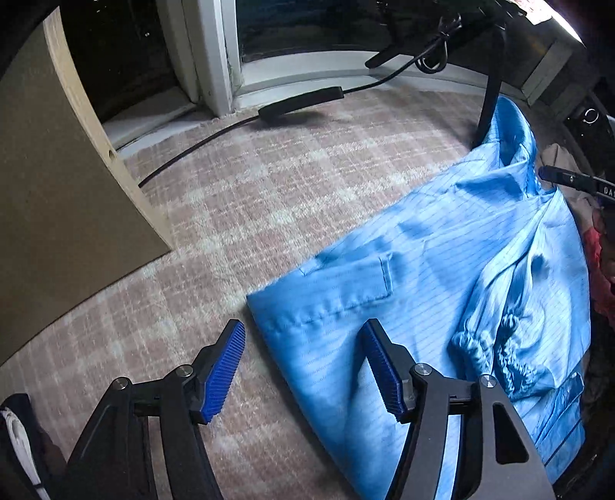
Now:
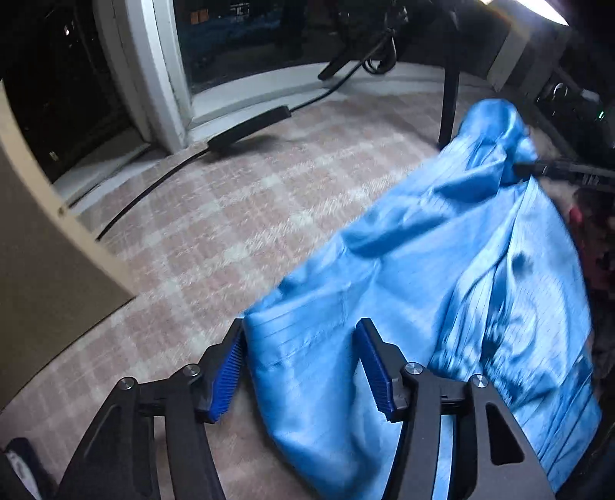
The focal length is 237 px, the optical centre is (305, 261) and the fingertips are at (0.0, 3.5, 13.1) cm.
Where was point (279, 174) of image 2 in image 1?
[326, 150]
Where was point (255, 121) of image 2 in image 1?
[307, 96]
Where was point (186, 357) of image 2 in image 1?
[220, 314]
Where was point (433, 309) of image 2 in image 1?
[459, 292]
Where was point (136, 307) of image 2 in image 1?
[170, 261]
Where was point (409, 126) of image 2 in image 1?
[446, 124]
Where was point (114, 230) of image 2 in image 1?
[151, 184]
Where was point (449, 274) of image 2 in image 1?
[479, 263]
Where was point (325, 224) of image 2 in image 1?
[367, 203]
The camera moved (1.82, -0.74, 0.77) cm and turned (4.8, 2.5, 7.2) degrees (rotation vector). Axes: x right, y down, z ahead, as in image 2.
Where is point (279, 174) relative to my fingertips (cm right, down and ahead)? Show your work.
In image 1: (326, 150)
Lens distortion: too large to triangulate
Estimated depth ≈ 16.4 cm
Right of the camera ≈ -1.9 cm
Down from the camera ≈ -6.4 cm
Offset = (right, down, depth) − fingertips = (-1.9, -6.4, 16.4) − (0.0, 3.5, 13.1) = (-1.9, -9.9, 3.3) cm
Between the fingers? no
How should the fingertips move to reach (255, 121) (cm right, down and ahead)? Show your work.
In image 1: (307, 96)
Lens distortion: too large to triangulate
Estimated depth ≈ 16.2 cm
Right of the camera ≈ -4.1 cm
Down from the camera ≈ -11.2 cm
Offset = (right, down, depth) − fingertips = (-4.1, -11.2, 16.2) − (0.0, 3.5, 13.1) = (-4.1, -14.7, 3.1) cm
Between the fingers? no
